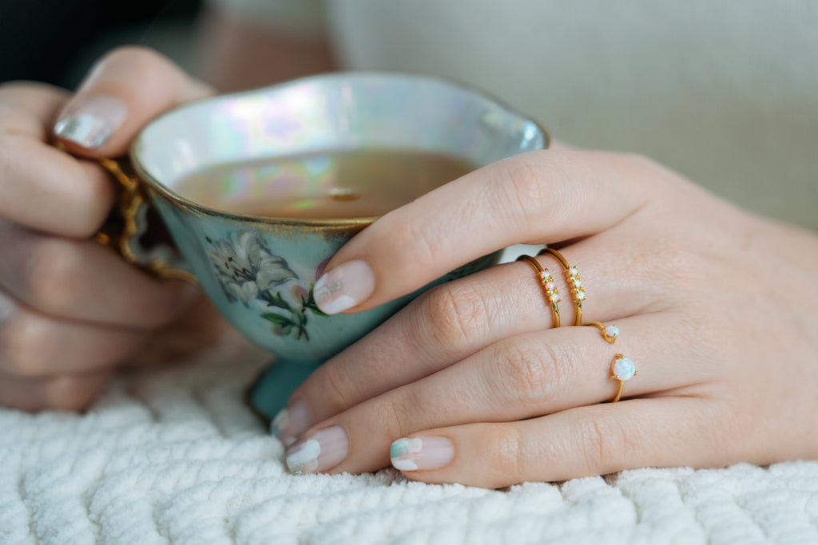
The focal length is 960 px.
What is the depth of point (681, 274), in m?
0.219
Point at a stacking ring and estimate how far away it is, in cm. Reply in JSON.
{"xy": [619, 360], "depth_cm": 20.4}
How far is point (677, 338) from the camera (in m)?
0.211
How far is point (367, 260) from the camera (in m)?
0.192
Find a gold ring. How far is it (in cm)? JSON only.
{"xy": [571, 282], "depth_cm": 20.9}
